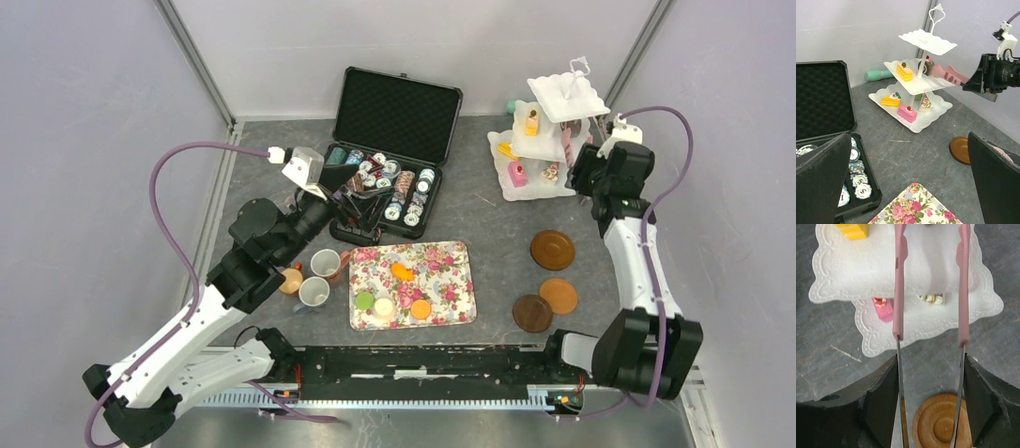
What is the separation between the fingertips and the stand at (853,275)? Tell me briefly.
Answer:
roughly 16.0 centimetres
